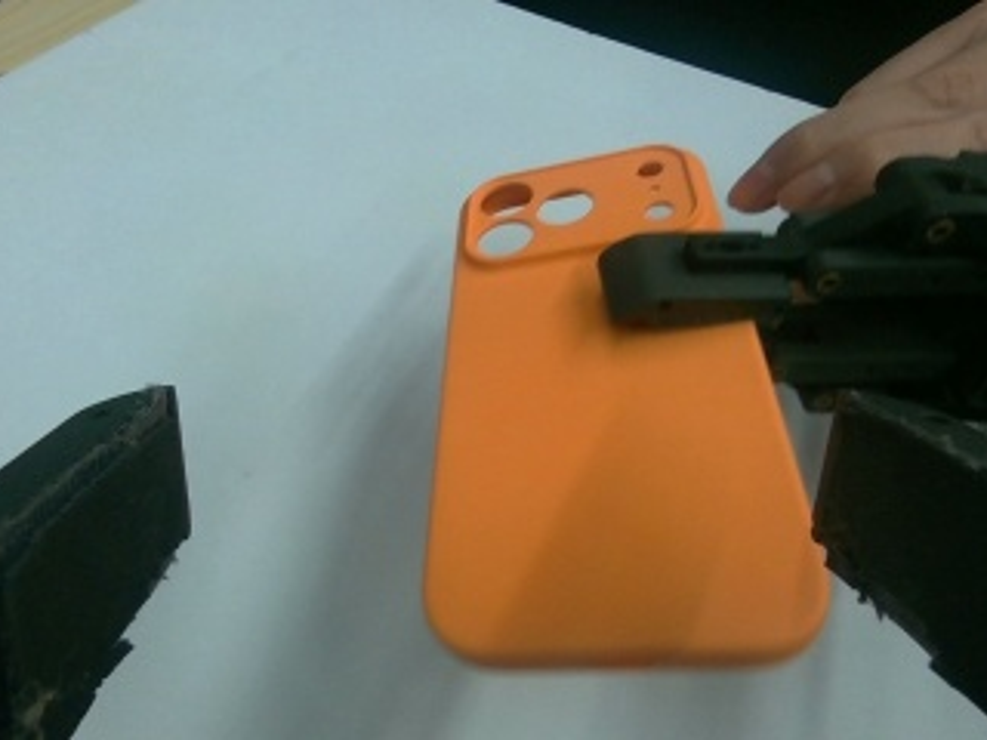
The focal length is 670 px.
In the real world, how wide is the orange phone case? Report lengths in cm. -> about 7.0 centimetres
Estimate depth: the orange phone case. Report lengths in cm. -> about 14.0 centimetres
